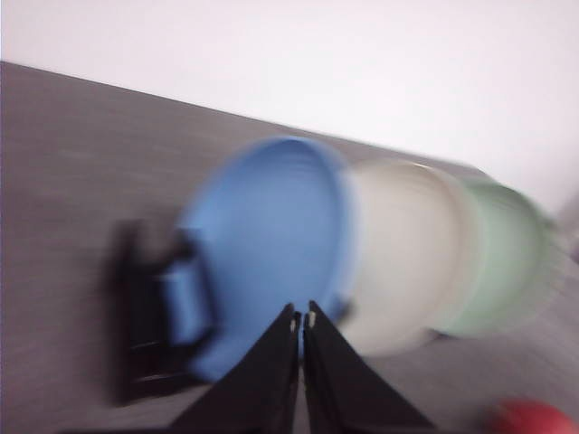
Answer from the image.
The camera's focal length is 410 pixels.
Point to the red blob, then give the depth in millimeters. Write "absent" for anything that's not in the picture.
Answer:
(534, 419), 400 millimetres
